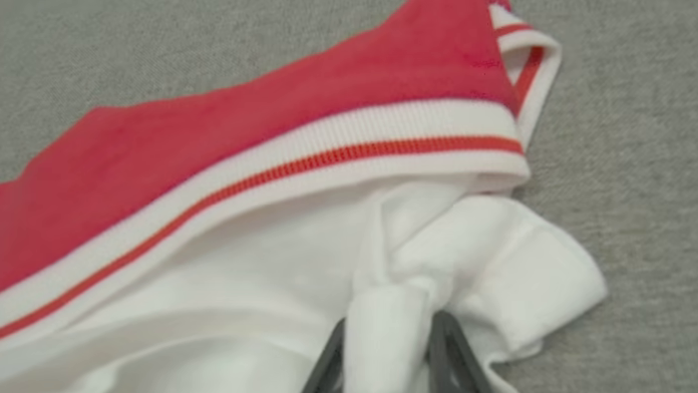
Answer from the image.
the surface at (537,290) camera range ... 3.1 inches
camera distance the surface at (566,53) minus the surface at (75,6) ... -4.8 inches
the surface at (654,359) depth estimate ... 2.9 inches
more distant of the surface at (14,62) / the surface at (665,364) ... The surface at (14,62)
